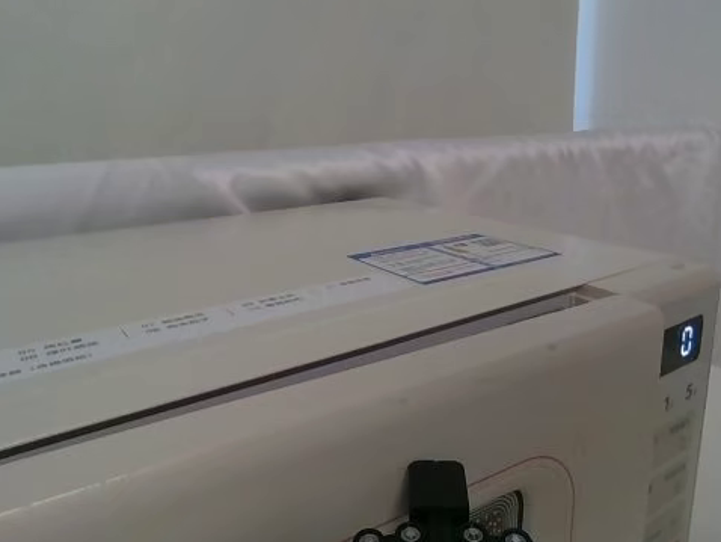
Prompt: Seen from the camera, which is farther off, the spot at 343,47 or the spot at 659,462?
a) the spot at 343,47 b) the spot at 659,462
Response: a

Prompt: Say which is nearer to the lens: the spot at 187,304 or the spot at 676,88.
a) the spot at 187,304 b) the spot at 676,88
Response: a

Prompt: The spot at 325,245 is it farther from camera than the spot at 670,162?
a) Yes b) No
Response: b

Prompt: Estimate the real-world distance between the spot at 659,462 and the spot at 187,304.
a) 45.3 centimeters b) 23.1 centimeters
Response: b

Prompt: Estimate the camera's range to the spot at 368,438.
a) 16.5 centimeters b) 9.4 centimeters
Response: a

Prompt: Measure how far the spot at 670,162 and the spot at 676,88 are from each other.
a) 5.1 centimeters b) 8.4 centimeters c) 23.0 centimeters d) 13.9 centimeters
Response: d

